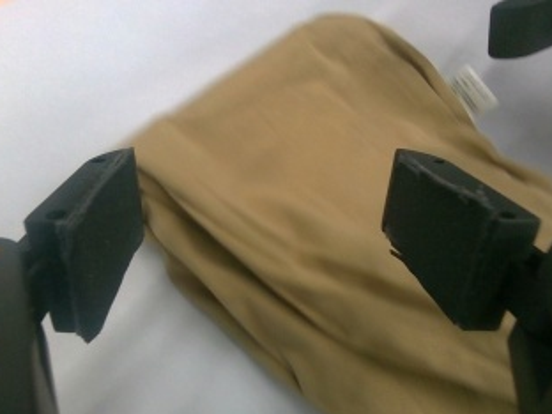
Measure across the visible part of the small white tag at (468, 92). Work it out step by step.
Actual span: about 1.6 cm
Endpoints: (458, 100), (484, 83)
Span in the image = sqrt((484 - 458)^2 + (100 - 83)^2) = 31 px
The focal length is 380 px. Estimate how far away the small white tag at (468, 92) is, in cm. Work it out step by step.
Distance = focal length * actual span / span in the image = 380 * 1.6 / 31 = 19.6 cm
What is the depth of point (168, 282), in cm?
15.2
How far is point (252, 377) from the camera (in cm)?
14.2
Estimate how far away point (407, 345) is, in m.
0.134
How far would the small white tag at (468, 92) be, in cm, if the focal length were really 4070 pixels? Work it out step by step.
Distance = focal length * actual span / span in the image = 4070 * 1.6 / 31 = 210.1 cm
